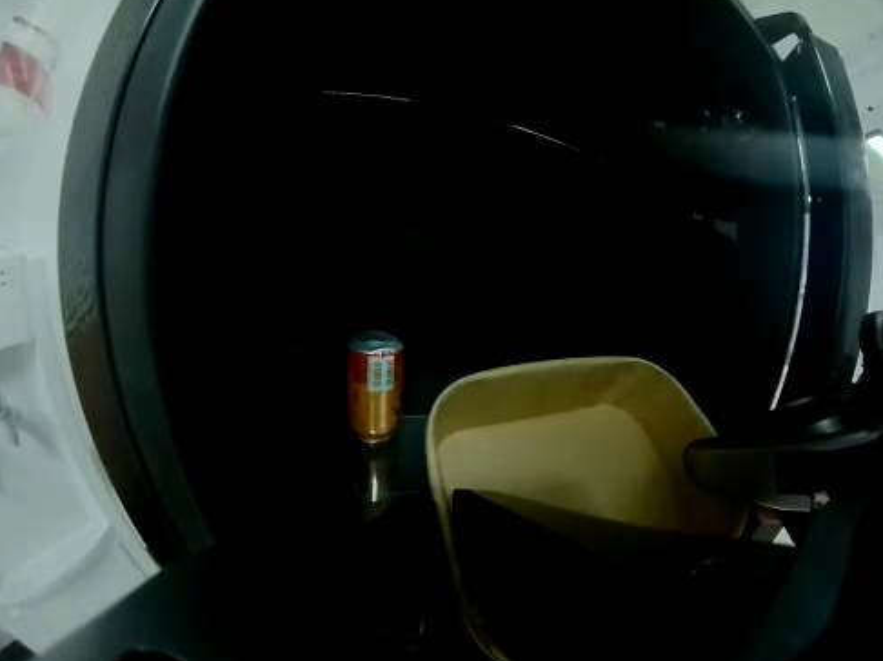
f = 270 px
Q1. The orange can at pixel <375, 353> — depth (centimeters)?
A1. approximately 26.8 cm

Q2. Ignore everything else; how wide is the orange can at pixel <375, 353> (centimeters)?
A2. approximately 5.5 cm

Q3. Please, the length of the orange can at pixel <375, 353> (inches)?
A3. approximately 4.8 in

